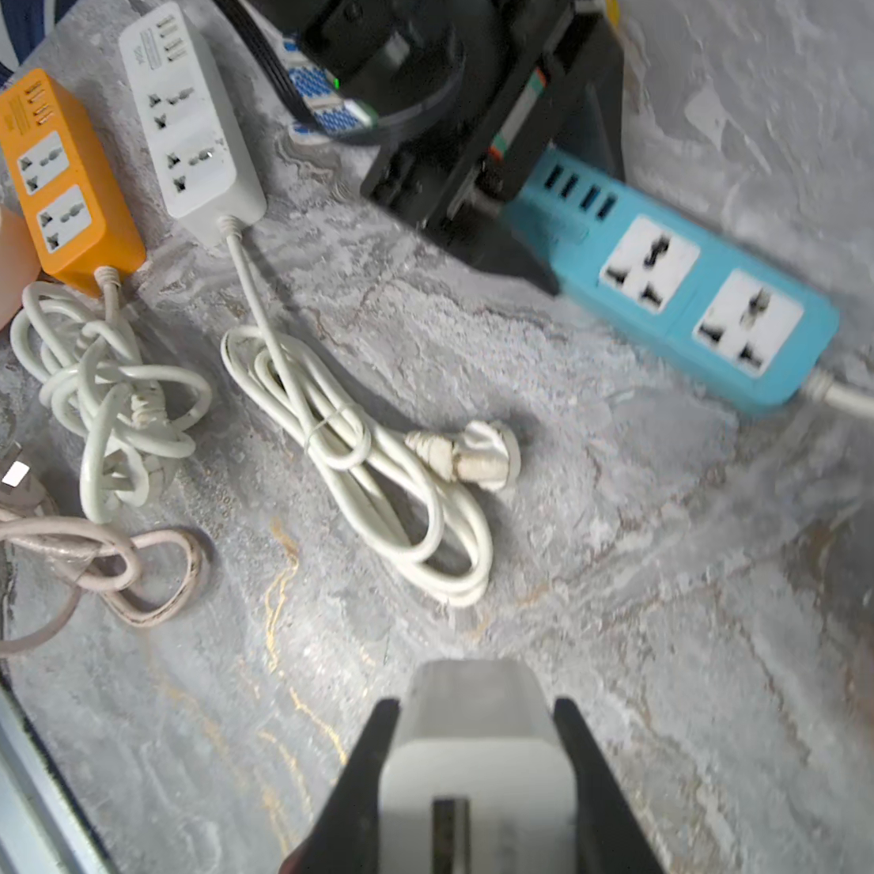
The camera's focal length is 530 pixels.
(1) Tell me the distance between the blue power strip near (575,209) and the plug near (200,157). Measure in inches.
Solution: around 9.1 in
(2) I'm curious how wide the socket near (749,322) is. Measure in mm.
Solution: around 35 mm
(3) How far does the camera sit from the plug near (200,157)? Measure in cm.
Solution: around 32.2 cm
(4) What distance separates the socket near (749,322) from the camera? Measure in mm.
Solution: around 234 mm
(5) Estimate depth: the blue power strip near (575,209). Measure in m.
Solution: around 0.257 m
